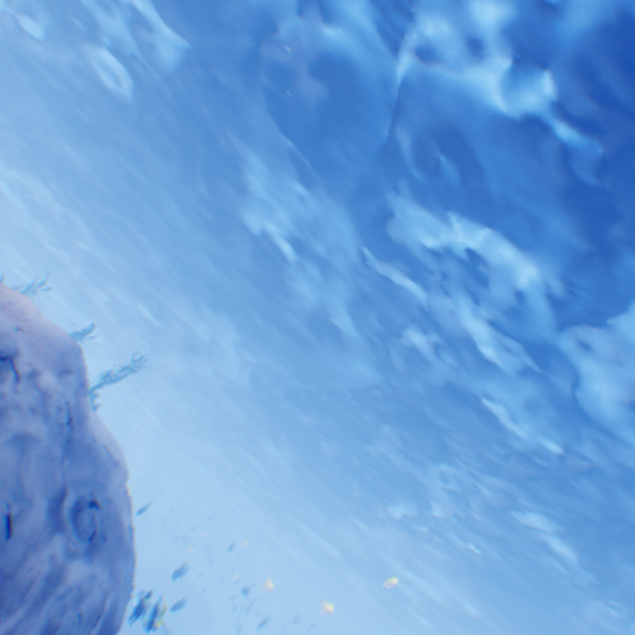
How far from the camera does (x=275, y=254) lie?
18.2 meters

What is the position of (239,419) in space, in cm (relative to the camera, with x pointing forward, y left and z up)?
(3400, 398, -551)

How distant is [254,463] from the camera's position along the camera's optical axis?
1532 inches

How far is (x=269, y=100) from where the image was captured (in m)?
13.4

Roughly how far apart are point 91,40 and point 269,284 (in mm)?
8338

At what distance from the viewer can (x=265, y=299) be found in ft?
68.4

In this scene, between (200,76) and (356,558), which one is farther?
(356,558)

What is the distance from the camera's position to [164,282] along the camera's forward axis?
26.3 meters

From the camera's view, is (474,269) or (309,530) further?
(309,530)

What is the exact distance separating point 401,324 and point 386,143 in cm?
575

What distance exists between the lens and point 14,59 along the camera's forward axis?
2070cm

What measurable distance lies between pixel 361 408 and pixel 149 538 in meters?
42.8

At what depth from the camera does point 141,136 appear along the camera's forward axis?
18552 mm

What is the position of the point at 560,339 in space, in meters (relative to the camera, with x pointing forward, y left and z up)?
(12.31, -5.25, -0.46)

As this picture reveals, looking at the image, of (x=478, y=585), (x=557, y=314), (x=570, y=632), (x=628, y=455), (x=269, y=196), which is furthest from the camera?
(x=478, y=585)

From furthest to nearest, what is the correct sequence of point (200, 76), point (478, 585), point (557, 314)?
point (478, 585) > point (200, 76) > point (557, 314)

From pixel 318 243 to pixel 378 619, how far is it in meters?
42.7

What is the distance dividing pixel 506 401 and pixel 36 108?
18777 mm

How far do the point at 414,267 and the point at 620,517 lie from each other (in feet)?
29.5

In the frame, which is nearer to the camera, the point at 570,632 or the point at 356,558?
the point at 570,632

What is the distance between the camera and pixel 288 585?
231ft

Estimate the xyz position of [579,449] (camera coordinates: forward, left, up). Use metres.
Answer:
(14.66, -6.71, -3.37)

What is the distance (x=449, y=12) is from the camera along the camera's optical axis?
893 centimetres
